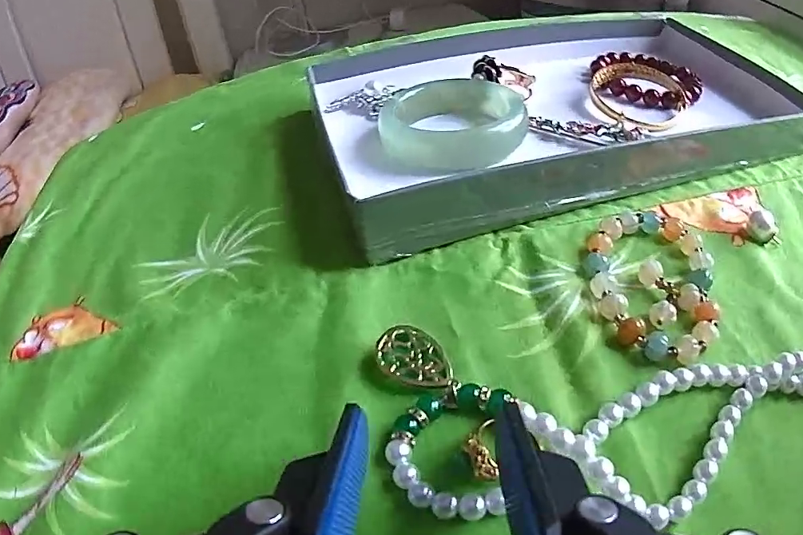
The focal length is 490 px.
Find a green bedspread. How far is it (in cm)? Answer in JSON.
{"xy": [211, 348], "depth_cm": 17.3}
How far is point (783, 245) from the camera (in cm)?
18.3
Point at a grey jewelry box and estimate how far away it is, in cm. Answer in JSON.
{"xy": [594, 188], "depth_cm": 19.9}
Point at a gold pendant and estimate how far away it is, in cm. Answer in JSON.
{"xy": [415, 360], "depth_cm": 15.8}
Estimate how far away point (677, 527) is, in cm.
11.5
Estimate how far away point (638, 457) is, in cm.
13.1
